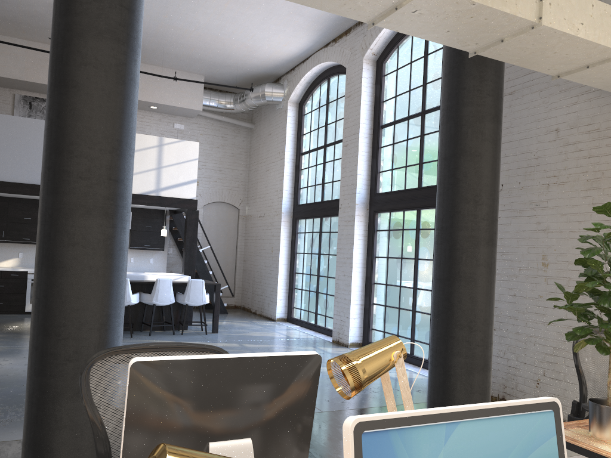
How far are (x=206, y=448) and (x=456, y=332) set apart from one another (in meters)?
3.48

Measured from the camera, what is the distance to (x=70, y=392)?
9.91 ft

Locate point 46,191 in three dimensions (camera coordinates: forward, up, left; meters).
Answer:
(3.09, 0.27, 1.51)

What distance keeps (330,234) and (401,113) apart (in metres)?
2.78

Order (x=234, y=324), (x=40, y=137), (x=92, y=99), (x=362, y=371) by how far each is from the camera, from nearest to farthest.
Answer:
(x=362, y=371) < (x=92, y=99) < (x=40, y=137) < (x=234, y=324)

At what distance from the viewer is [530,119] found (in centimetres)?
554

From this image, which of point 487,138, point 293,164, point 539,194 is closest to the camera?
point 487,138

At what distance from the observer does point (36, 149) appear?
8.91m

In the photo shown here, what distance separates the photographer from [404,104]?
8110 mm

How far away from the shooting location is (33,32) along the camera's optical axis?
33.2 ft

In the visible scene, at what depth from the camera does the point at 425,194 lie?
7424 millimetres

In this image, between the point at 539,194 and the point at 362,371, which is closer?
the point at 362,371

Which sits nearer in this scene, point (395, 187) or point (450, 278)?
point (450, 278)

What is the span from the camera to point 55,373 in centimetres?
301

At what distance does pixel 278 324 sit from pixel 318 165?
334 centimetres

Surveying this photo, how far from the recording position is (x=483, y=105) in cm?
442

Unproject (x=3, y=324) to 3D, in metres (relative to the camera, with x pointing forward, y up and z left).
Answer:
(9.02, -1.48, 5.14)

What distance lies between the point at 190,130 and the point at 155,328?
552cm

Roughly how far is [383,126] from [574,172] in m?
3.92

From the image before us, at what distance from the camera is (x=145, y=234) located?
11.6m

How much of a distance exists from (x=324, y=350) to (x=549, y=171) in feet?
14.1

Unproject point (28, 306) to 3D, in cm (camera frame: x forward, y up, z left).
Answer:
(1028, -134, 539)

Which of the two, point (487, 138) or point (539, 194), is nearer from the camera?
point (487, 138)
